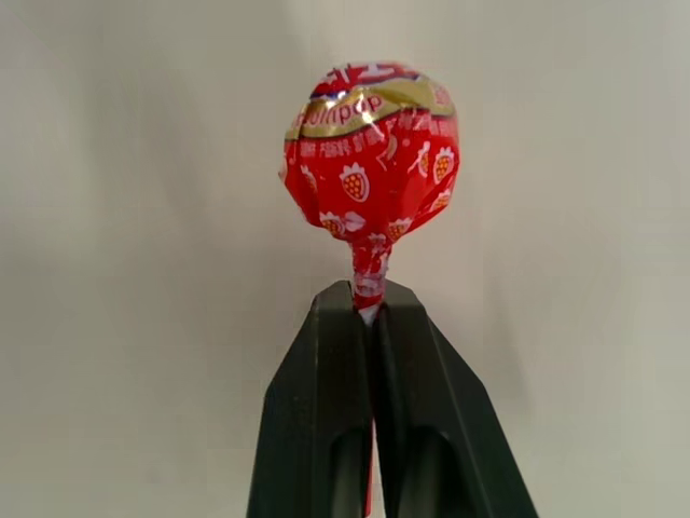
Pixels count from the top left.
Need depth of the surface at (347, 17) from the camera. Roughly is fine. 4 inches
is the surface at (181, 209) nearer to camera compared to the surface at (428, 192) No
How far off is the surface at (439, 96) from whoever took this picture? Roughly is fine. 3 inches
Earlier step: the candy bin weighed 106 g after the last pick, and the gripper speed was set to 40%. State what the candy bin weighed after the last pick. The candy bin weighed 106 g after the last pick.
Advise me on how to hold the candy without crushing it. Grip it gently below the round head.
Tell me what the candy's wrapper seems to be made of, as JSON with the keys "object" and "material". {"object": "candy wrapper", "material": "thin plastic film"}
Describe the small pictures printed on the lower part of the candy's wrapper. The wrapper is printed with small strawberries outlined in white.
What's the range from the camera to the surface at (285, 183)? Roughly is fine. 3 inches
